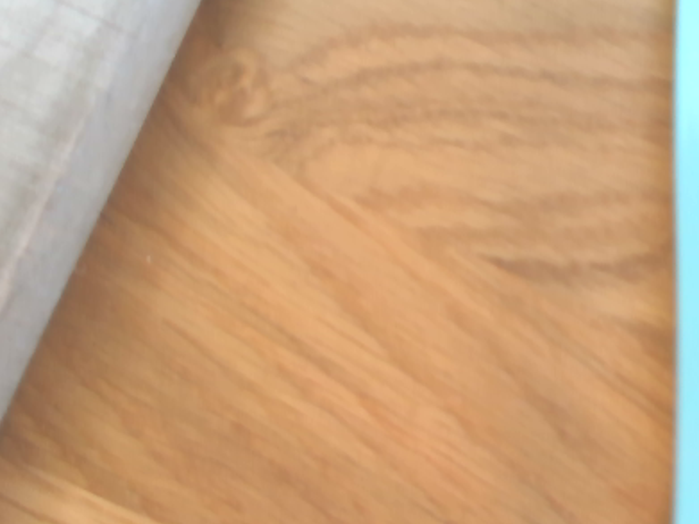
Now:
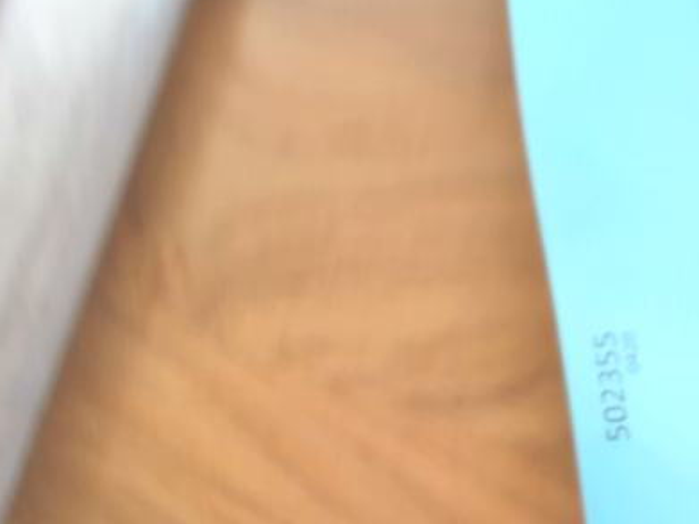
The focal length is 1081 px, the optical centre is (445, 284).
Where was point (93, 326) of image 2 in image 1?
[156, 135]
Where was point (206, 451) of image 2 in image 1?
[276, 295]
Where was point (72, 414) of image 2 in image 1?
[123, 235]
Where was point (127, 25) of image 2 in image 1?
out of view
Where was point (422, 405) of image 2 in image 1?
[532, 267]
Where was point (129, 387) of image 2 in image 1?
[193, 211]
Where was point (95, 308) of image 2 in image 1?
[160, 114]
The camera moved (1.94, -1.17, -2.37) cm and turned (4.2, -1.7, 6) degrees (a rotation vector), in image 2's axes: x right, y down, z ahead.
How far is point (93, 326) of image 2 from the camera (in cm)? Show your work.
Same point in image 1: (156, 135)
Lens distortion: small
Corrected for the turn = (156, 135) rotated by (-4.2, 1.7, -6) degrees = (182, 245)
Shift in x = 182 - 93 = 89 px
Pixels from centre = 182 - 445 = -263 px
Depth = (focal length × move right - pixels from centre × move ahead) / shift = (1081 × 1.94 - (-263) × (-2.37)) / 89 = (2097.14 - 623.31) / 89 = 1473.83 / 89 = 16.6 cm
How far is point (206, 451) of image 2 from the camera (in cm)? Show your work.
Same point in image 1: (276, 295)
Lens distortion: small
Corrected for the turn = (276, 295) rotated by (-4.2, 1.7, -6) degrees = (314, 390)
Shift in x = 314 - 206 = 108 px
Pixels from centre = 314 - 445 = -131 px
Depth = (focal length × move right - pixels from centre × move ahead) / shift = (1081 × 1.94 - (-131) × (-2.37)) / 108 = (2097.14 - 310.47) / 108 = 1786.67 / 108 = 16.5 cm
